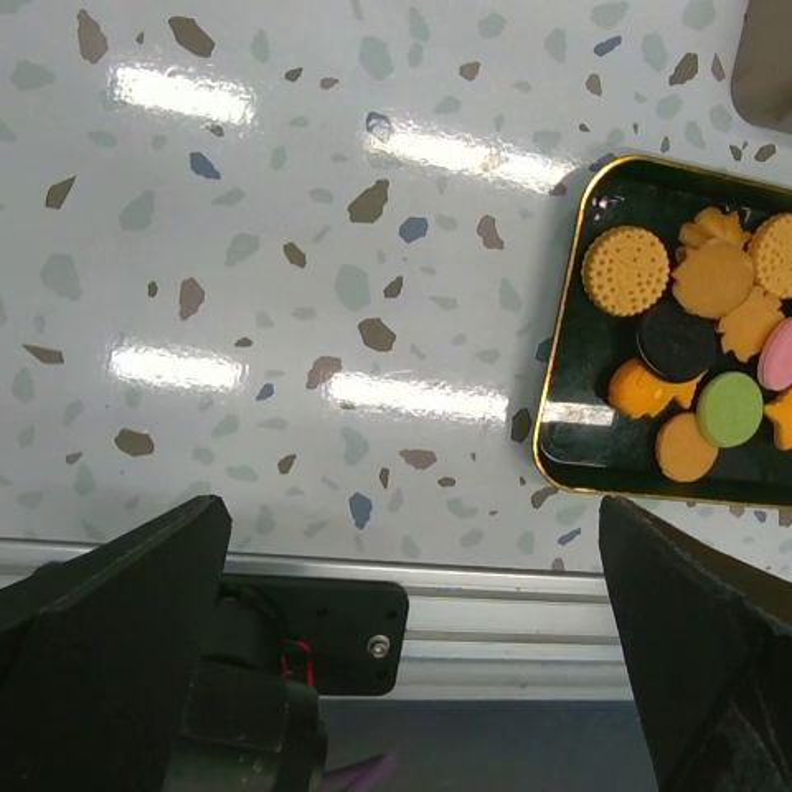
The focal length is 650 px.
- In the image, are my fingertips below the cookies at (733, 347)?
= yes
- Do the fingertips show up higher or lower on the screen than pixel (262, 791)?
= higher
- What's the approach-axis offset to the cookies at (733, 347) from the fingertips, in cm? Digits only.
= 18.6
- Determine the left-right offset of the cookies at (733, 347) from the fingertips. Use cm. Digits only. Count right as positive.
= 17.4
